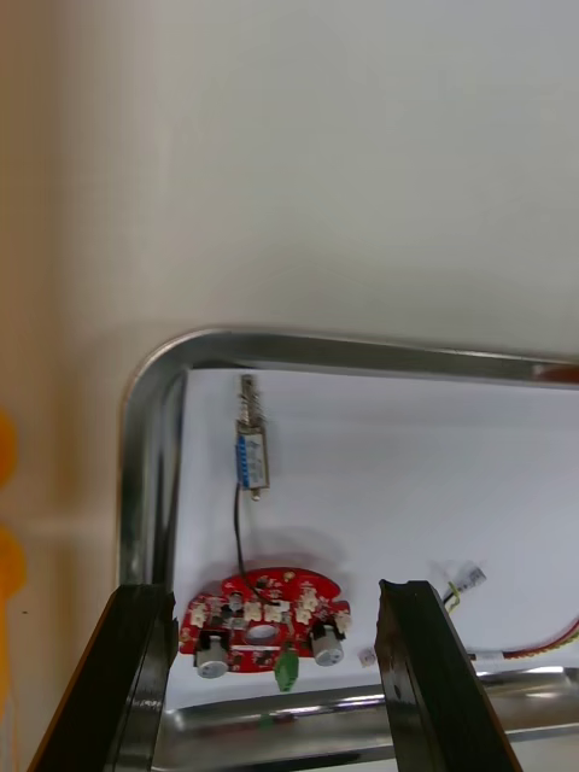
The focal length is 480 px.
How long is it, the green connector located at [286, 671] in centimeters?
2.3 cm

